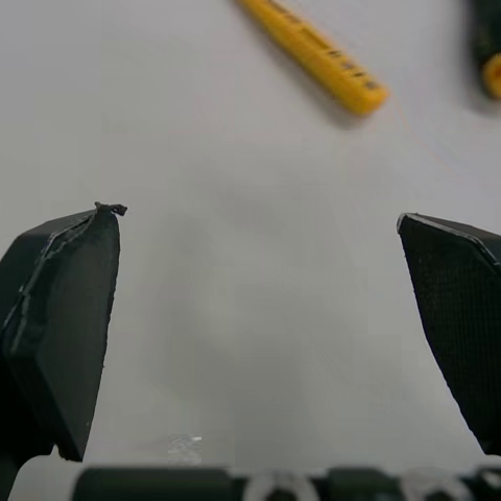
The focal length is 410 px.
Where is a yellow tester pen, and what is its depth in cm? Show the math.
Pixel: (354, 88)
Edges: (300, 63), (323, 37)
Apparent size = √((323 - 300)² + (63 - 37)²) = 35 px
True size ≈ 1.6 cm
Depth = focal length × true size / apparent size = 410 × 1.6 / 35 = 18.7 cm
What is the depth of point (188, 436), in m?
0.10
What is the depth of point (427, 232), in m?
0.09
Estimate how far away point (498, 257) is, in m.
0.07
